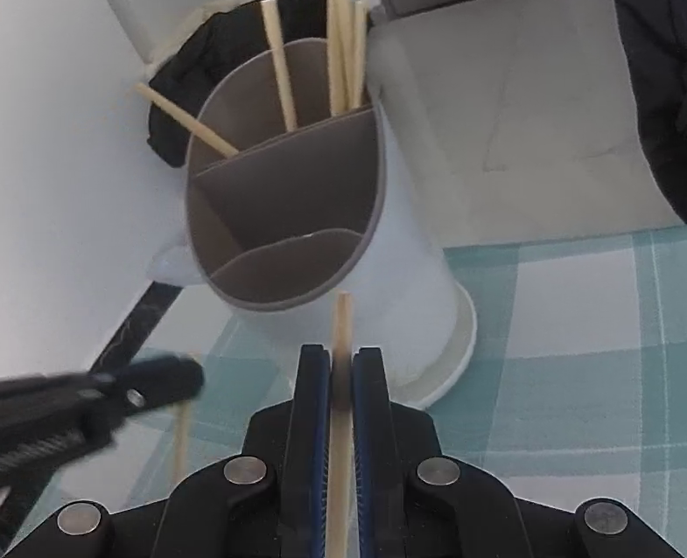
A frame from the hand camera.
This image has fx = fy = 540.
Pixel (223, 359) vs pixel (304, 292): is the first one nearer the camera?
Nope

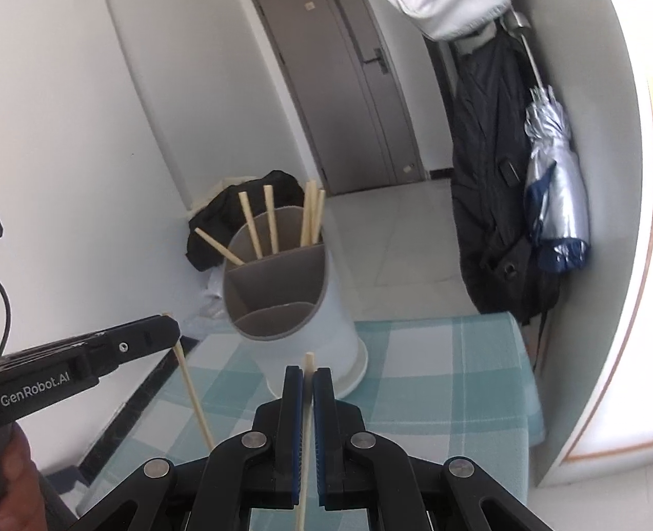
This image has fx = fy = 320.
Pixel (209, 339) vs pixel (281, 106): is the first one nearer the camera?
Yep

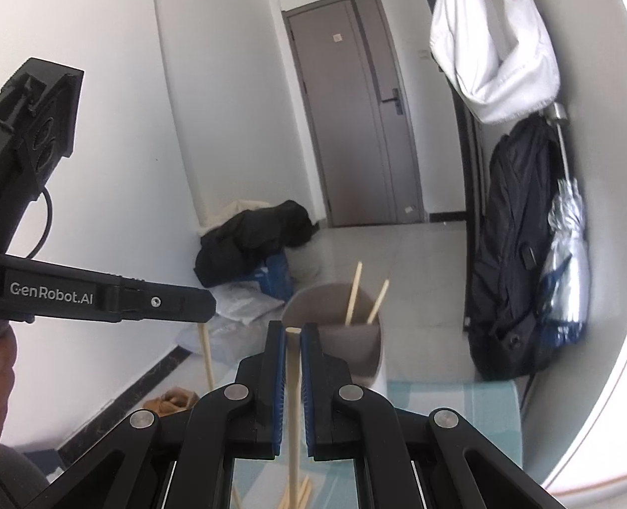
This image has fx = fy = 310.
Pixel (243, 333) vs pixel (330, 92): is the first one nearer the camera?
Yep

